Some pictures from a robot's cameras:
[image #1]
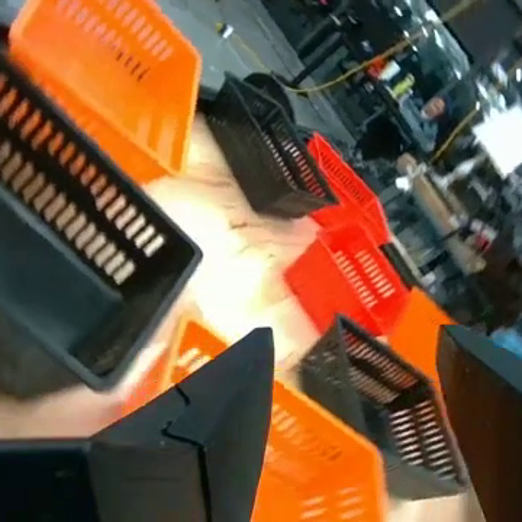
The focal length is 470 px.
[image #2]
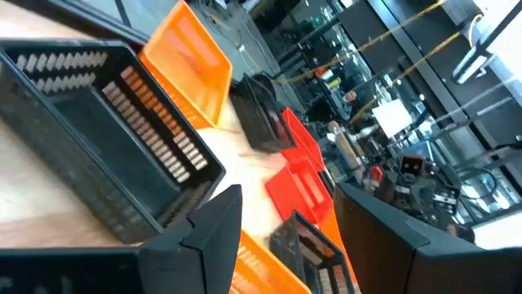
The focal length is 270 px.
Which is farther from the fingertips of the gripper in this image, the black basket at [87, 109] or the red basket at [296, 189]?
the red basket
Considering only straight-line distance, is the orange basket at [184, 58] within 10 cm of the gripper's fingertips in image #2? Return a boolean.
false
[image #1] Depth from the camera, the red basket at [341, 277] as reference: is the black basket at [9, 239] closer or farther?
closer
